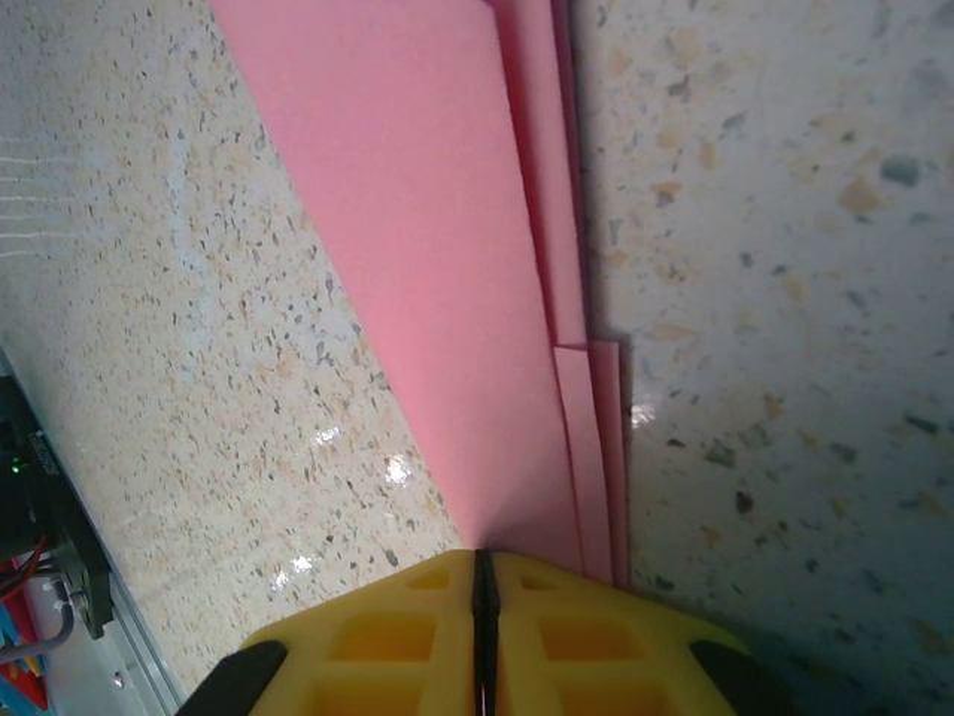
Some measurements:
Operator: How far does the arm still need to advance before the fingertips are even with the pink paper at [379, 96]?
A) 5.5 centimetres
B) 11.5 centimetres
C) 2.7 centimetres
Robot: C
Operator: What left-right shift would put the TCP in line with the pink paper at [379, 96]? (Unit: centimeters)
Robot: Left by 1.6 centimetres.
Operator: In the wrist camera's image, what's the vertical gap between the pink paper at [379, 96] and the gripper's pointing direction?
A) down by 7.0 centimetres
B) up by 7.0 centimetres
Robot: B
